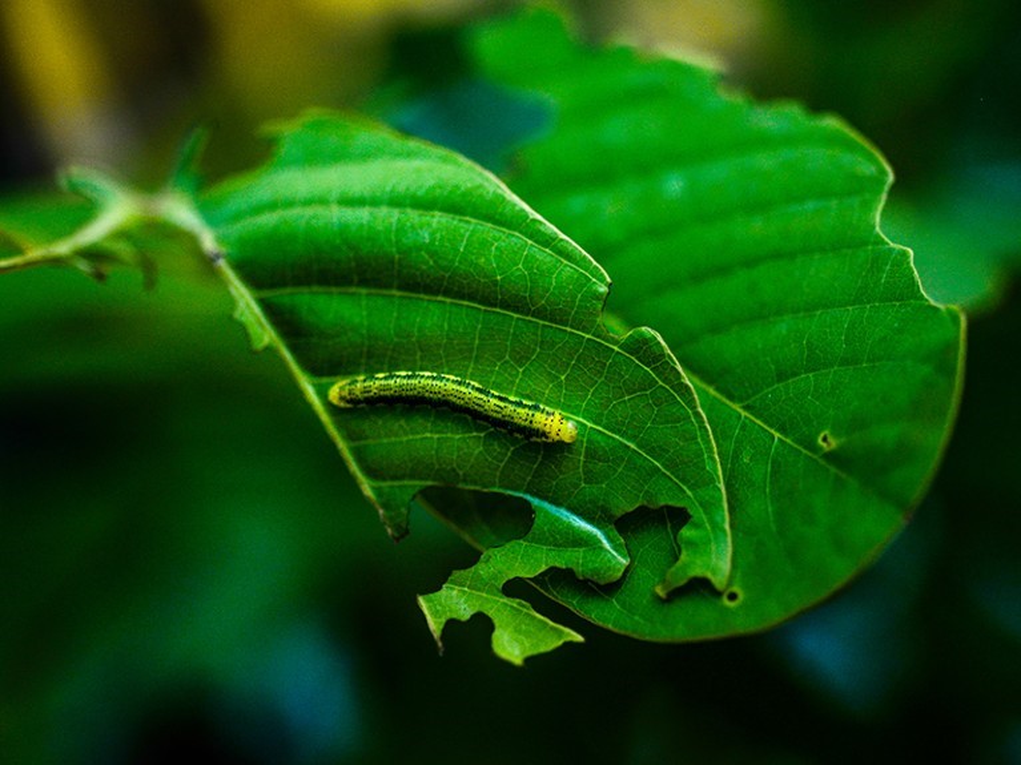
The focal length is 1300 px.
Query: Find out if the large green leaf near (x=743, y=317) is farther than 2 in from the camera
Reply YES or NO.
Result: YES.
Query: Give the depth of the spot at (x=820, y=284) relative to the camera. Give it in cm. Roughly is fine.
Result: ~13 cm.
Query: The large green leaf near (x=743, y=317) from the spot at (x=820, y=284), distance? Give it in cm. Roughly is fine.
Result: ~1 cm.
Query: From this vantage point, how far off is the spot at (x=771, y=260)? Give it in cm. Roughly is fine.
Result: ~14 cm.
